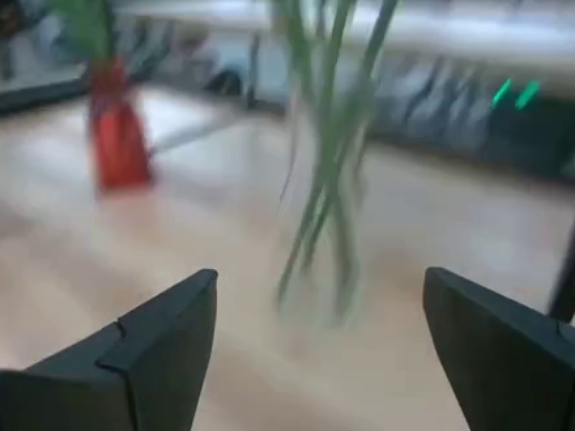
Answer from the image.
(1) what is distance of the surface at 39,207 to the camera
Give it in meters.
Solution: Approximately 0.36 meters.
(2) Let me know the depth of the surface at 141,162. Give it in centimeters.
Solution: It's about 38 centimeters away.
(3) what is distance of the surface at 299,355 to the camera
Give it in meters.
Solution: Looks like 0.23 meters.
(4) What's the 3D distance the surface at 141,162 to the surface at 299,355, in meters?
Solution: Somewhere around 0.24 meters.
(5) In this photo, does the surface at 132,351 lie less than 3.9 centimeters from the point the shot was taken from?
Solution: No
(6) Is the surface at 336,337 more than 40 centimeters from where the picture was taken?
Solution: No
